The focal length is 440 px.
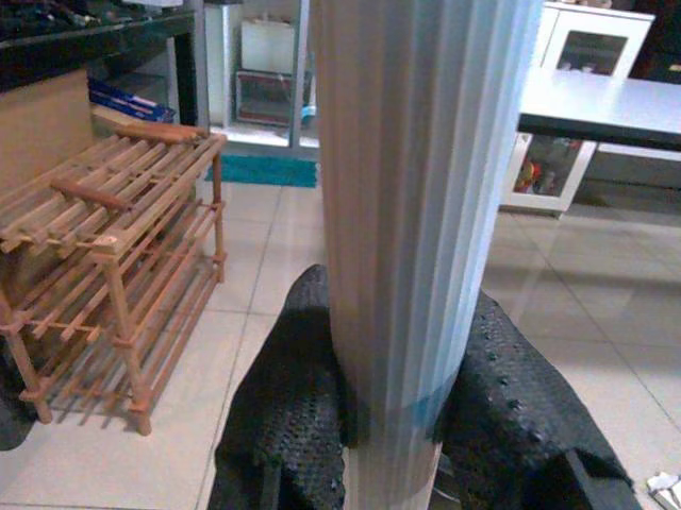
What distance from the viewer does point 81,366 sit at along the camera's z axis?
3.122 ft

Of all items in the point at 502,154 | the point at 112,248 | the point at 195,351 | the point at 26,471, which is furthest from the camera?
the point at 195,351

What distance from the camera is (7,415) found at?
2.550 feet

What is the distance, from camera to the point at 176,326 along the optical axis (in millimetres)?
1005

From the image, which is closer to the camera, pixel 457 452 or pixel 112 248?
pixel 457 452

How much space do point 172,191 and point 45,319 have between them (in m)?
0.307

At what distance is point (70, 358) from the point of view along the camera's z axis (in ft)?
2.925

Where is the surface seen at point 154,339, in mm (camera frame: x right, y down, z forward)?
(-460, 209, 1046)

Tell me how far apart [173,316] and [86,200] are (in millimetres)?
457

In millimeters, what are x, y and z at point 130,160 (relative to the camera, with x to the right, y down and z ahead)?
(-462, -198, 930)

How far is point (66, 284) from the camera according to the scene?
836mm

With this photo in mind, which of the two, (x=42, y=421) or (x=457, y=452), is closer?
(x=457, y=452)

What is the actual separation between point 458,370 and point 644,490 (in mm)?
1133

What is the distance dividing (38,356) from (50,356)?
1.20 inches

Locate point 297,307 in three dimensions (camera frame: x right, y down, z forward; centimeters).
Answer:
(-0.8, 0.9, 7.4)

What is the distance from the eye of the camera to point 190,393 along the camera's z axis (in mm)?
953

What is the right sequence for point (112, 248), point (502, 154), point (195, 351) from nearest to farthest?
point (502, 154), point (112, 248), point (195, 351)

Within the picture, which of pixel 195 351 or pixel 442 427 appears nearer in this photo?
pixel 442 427

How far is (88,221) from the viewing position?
0.686m

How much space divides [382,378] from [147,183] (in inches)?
34.90

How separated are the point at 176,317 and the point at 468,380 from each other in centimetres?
114.7

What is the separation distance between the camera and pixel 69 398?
905 millimetres

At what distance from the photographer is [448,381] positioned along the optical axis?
0.065 meters
